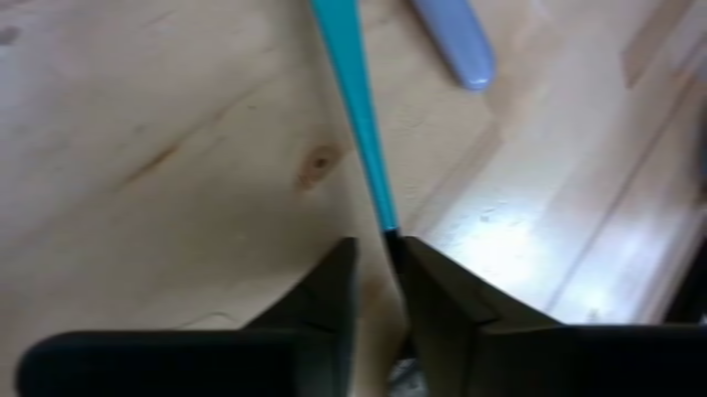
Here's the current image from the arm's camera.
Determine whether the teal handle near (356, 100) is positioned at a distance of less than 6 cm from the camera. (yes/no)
No

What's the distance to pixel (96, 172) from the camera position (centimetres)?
7.2

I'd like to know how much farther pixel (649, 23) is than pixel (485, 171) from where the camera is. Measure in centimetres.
4.1

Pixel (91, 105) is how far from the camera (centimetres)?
7.0

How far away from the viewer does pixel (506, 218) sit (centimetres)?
13.7

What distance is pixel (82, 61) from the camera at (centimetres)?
6.8

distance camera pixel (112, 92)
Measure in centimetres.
7.1

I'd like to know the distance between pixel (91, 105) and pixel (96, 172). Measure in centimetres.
1.3

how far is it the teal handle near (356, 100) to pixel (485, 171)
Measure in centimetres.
5.9

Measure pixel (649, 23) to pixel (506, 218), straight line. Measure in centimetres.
12.6

